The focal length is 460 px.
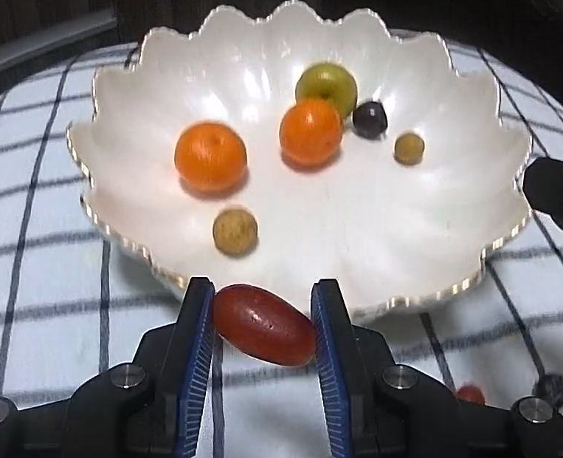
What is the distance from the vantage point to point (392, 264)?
0.858 feet

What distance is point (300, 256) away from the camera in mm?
266

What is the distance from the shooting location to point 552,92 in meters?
0.532

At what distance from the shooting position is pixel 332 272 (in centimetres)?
26.0

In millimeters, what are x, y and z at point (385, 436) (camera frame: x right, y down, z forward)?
(18, 35, 70)

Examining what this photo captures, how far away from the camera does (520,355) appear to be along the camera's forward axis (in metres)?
0.231

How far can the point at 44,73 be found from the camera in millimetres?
387

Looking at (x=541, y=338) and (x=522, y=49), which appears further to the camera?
(x=522, y=49)

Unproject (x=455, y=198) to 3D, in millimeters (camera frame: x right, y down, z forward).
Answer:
(116, -18, 288)

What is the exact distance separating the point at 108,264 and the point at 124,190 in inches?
1.83

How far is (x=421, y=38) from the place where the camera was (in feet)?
1.062

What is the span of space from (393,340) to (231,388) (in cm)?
9.1

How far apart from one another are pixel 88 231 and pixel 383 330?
0.190m

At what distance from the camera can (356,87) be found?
0.354 meters

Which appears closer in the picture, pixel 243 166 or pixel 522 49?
pixel 243 166

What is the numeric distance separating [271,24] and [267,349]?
309 millimetres

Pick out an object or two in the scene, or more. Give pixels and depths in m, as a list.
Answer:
- red oblong fruit (263, 325): 0.111 m
- scalloped white bowl (453, 207): 0.283 m
- green fruit (325, 89): 0.313 m

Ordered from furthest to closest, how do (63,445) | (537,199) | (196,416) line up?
(537,199) > (196,416) > (63,445)
